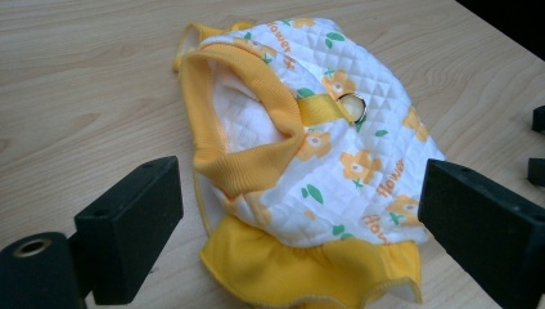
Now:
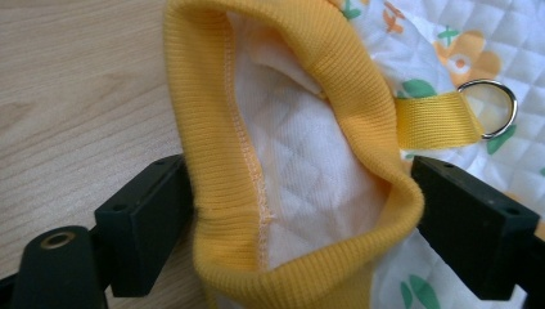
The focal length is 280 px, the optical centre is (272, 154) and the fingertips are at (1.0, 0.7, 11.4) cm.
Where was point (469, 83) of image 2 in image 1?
[343, 95]
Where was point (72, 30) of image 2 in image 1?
[120, 77]
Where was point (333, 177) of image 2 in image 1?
[264, 137]
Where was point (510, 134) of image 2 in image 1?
[364, 120]
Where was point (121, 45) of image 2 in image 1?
[147, 84]
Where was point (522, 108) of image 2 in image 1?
[368, 107]
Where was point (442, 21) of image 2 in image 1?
[325, 66]
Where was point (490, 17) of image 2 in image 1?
[346, 63]
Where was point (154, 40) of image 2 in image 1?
[166, 81]
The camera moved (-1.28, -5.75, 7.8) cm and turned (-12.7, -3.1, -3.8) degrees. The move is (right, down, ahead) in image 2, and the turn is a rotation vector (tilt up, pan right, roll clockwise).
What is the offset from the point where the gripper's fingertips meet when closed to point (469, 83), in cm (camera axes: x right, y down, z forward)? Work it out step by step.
Match in image 1: (343, 95)
Lens distortion: small
Without the rotation = (343, 95) rotated by (12.7, 3.1, 3.8) degrees = (372, 30)
Parallax in x = 372 - 469 = -97 px
Pixels from centre = 372 - 272 = 100 px
Depth = (focal length * move right - pixels from centre * move ahead) / parallax = (280 * (-1.28) - 100 * 7.8) / (-97) = (-358.4 - 780) / (-97) = -1138.4 / (-97) = 11.7 cm
Right of the camera = (x - centre x) * depth / focal length = (469 - 272) * 11.7 / 280 = 8.2 cm
Down from the camera = (y - centre y) * depth / focal length = (83 - 154) * 11.7 / 280 = -3.0 cm
Offset = (right, down, depth) - fingertips = (8.2, -3.0, 11.7) - (1.0, 0.7, 11.4) = (7.2, -3.7, 0.3) cm
Between the fingers? no
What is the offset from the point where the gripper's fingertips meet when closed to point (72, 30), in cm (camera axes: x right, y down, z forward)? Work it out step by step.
Match in image 1: (120, 77)
Lens distortion: small
Without the rotation = (120, 77) rotated by (12.7, 3.1, 3.8) degrees = (134, -2)
Parallax in x = 134 - 72 = 62 px
Pixels from centre = 134 - 272 = -138 px
Depth = (focal length * move right - pixels from centre * move ahead) / parallax = (280 * (-1.28) - (-138) * 7.8) / 62 = (-358.4 - (-1076.4)) / 62 = 718 / 62 = 11.6 cm
Right of the camera = (x - centre x) * depth / focal length = (72 - 272) * 11.6 / 280 = -8.3 cm
Down from the camera = (y - centre y) * depth / focal length = (30 - 154) * 11.6 / 280 = -5.1 cm
Offset = (right, down, depth) - fingertips = (-8.3, -5.1, 11.6) - (1.0, 0.7, 11.4) = (-9.3, -5.8, 0.2) cm
Between the fingers? no
